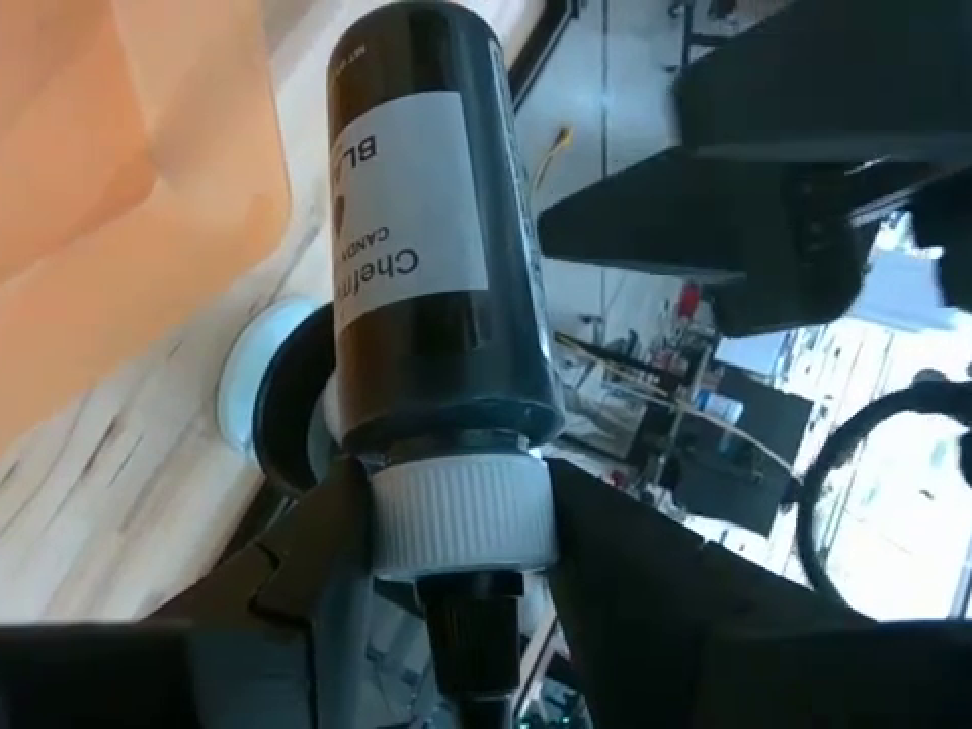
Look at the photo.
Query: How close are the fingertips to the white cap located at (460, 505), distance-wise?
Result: about 0.021 m
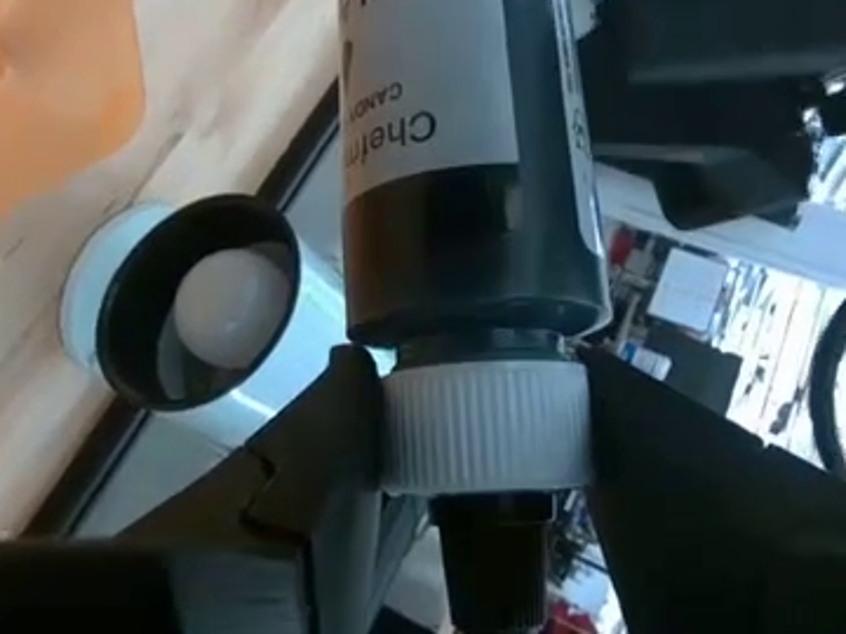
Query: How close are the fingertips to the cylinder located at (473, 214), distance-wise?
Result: about 0.027 m
